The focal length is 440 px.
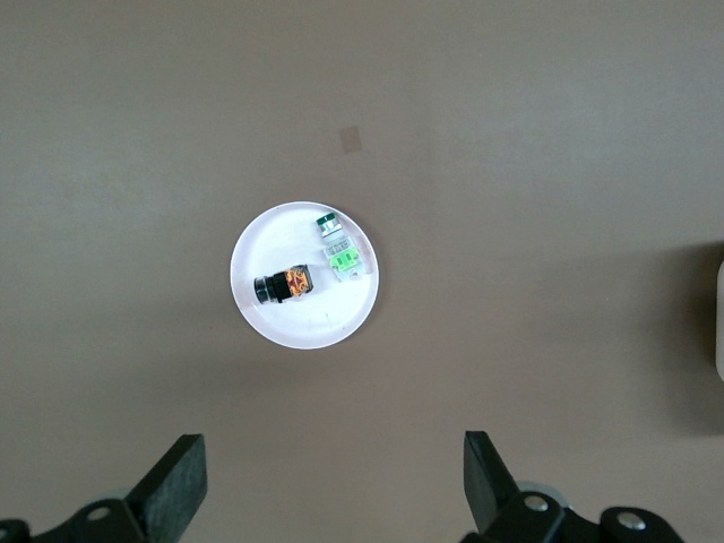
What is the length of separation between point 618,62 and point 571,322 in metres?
0.31

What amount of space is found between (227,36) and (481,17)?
0.981 feet

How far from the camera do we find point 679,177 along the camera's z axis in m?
0.52

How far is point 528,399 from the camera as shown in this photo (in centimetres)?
57.5

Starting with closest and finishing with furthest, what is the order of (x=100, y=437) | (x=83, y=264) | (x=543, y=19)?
(x=543, y=19)
(x=83, y=264)
(x=100, y=437)

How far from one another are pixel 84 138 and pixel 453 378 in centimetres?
55.9

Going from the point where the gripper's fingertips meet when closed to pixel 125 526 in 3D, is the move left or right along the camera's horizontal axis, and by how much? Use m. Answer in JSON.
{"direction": "left", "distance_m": 0.044}

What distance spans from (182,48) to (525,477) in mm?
706

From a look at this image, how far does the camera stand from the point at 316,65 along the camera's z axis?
0.52 metres

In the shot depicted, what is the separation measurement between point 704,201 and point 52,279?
83.0cm

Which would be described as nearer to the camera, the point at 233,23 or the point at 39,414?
the point at 233,23

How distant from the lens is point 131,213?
1.822ft

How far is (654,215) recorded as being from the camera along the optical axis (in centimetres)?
53.2

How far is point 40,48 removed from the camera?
529 millimetres

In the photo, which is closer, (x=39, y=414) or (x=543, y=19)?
(x=543, y=19)

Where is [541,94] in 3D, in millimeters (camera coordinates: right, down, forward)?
(208, -215, 515)

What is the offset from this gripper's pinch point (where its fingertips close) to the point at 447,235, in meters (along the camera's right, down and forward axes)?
(0.112, -0.113, 0.380)

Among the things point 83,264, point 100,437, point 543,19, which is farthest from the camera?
point 100,437

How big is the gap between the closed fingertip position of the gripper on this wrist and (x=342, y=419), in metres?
0.45

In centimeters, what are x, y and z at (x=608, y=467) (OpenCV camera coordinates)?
(32.7, 25.8, 58.6)

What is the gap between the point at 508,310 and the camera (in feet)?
1.83

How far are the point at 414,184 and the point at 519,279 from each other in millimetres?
178

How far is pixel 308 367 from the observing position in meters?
0.58

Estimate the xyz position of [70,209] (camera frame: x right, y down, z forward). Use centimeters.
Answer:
(-37.8, -8.6, 55.7)

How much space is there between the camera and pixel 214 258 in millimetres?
561

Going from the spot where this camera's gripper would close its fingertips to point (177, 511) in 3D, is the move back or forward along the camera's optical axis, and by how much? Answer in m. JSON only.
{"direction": "back", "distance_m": 0.037}
